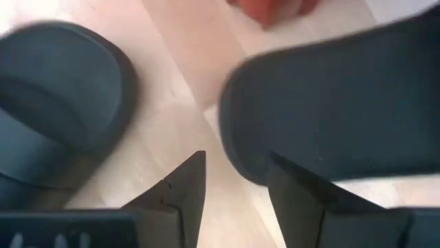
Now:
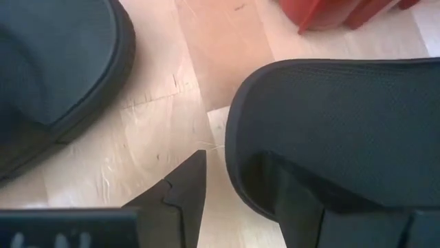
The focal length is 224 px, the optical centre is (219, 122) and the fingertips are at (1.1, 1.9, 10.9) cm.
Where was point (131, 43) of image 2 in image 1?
[133, 76]
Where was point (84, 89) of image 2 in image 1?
[108, 119]
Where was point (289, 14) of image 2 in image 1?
[250, 15]
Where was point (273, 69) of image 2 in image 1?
[248, 68]
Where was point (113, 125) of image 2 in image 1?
[134, 137]
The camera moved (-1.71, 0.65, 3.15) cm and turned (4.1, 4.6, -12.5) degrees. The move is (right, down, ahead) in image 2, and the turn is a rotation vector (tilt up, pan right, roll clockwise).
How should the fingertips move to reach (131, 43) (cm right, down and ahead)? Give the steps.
Same point in image 1: (133, 76)
Lens distortion: small
With the camera's turn undone = (133, 76) rotated by (-4.1, -4.6, 12.5) degrees = (124, 71)
Parallax in y = 71 - 43 = 28 px
Pixels from centre = 71 - 122 = -51 px
Depth = (focal length * move down - pixels from centre * move ahead) / parallax = (224 * 0.65 - (-51) * 3.15) / 28 = (145.6 - (-160.65)) / 28 = 306.25 / 28 = 10.9 cm
Right of the camera = (x - centre x) * depth / focal length = (131 - 219) * 10.9 / 224 = -4.3 cm
Down from the camera = (y - centre y) * depth / focal length = (43 - 122) * 10.9 / 224 = -3.8 cm
From the fingertips = (right, down, depth) - fingertips = (-4.3, -3.8, 10.9) - (1.1, 1.9, 10.9) = (-5.4, -5.7, 0.0) cm
Between the fingers? no
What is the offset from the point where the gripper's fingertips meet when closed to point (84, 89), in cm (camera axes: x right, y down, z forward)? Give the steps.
Same point in image 1: (108, 119)
Lens distortion: small
With the camera's turn undone = (108, 119) rotated by (-4.1, -4.6, 12.5) degrees = (87, 108)
Parallax in y = 108 - 89 = 19 px
Pixels from centre = 108 - 122 = -14 px
Depth = (focal length * move down - pixels from centre * move ahead) / parallax = (224 * 0.65 - (-14) * 3.15) / 19 = (145.6 - (-44.1)) / 19 = 189.7 / 19 = 10.0 cm
Right of the camera = (x - centre x) * depth / focal length = (84 - 219) * 10.0 / 224 = -6.0 cm
Down from the camera = (y - centre y) * depth / focal length = (89 - 122) * 10.0 / 224 = -1.5 cm
From the fingertips = (right, down, depth) - fingertips = (-6.0, -1.5, 10.0) - (1.1, 1.9, 10.9) = (-7.1, -3.4, -0.9) cm
Between the fingers? no
